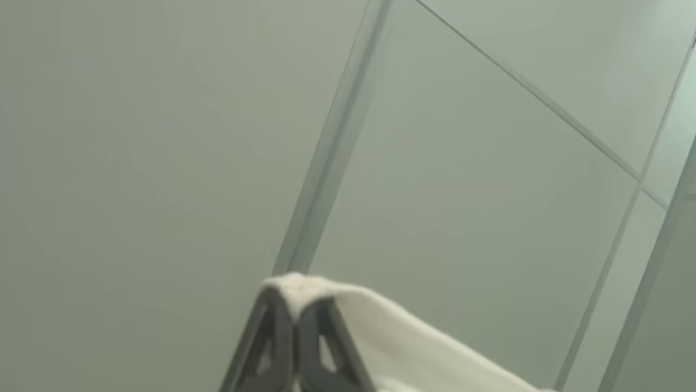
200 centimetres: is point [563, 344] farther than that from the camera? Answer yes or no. no
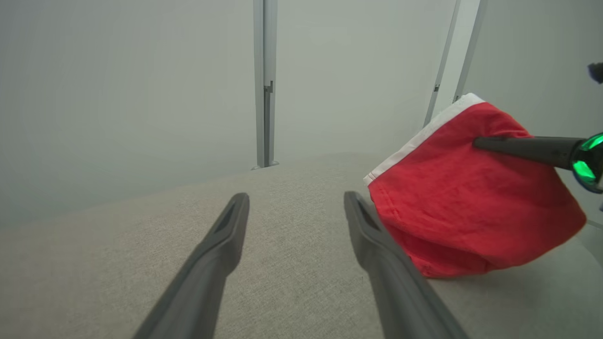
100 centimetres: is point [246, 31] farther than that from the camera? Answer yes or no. no
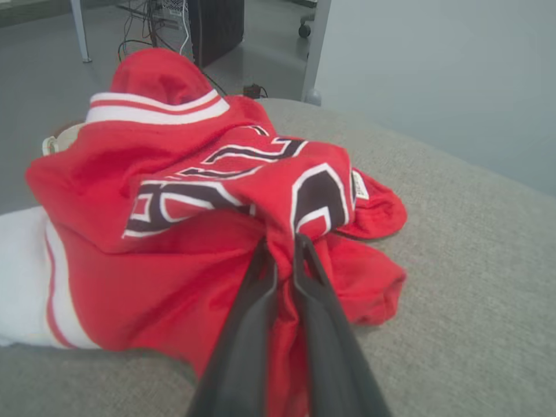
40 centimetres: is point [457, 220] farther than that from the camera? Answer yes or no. no
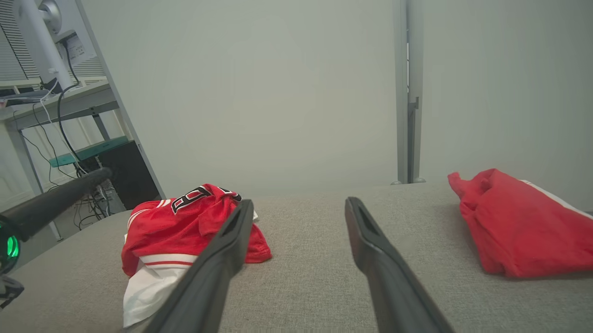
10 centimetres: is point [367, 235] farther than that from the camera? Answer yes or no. no
